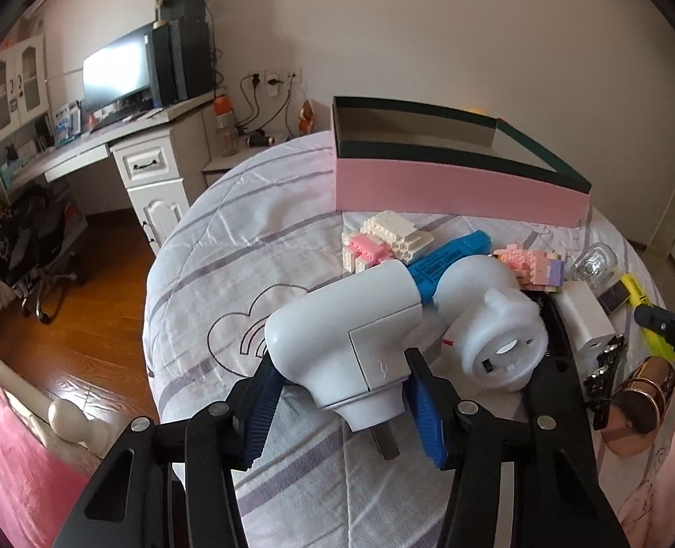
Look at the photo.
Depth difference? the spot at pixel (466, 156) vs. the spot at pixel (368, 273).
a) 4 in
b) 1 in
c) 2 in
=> a
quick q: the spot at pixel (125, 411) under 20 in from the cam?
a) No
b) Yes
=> a
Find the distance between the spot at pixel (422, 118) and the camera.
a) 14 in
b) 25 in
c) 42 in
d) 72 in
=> a
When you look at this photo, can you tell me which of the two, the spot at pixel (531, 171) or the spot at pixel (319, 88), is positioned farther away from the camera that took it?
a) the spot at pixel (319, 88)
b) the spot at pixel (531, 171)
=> a
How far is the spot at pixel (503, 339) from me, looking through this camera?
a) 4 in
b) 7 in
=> a
